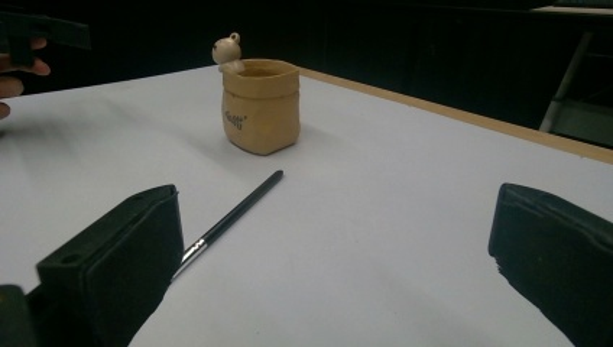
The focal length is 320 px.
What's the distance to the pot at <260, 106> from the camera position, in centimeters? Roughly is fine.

Approximately 29 centimeters.

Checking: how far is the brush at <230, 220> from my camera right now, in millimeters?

Its depth is about 227 millimeters.

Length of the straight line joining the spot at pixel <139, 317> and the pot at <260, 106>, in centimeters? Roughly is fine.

Close to 24 centimeters.

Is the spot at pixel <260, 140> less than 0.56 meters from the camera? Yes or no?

yes

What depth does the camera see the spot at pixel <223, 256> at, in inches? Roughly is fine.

The camera is 8 inches from the spot at pixel <223, 256>.

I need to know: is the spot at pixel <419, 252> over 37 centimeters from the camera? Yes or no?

no

